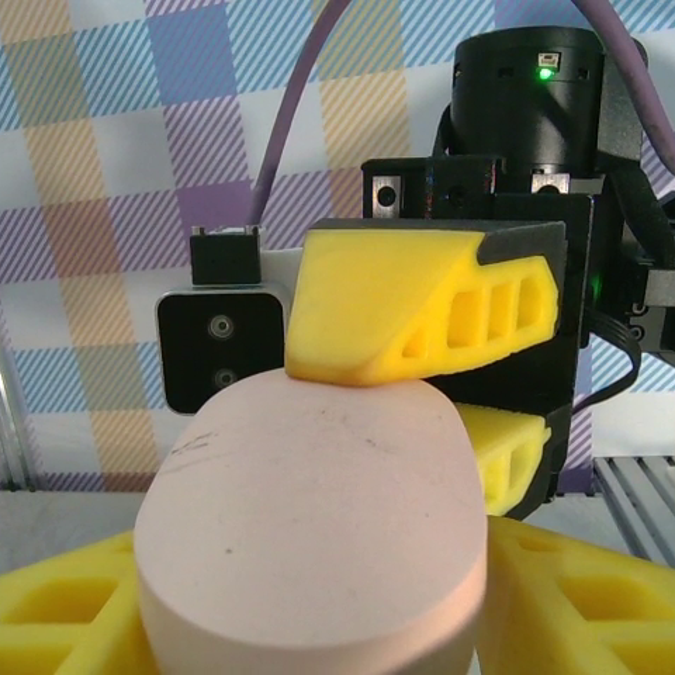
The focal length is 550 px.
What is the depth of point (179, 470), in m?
0.065
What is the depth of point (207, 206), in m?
0.621
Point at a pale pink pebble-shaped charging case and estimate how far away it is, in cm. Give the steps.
Position in the image: (312, 521)
Edge pixels: (137, 522), (485, 522)
Size in pixels = 485 − 137 = 348 px
Real size ≈ 3.8 cm
Depth = focal length × real size / size in pixels = 550 × 3.8 / 348 = 6.0 cm
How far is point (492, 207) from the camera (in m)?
0.146
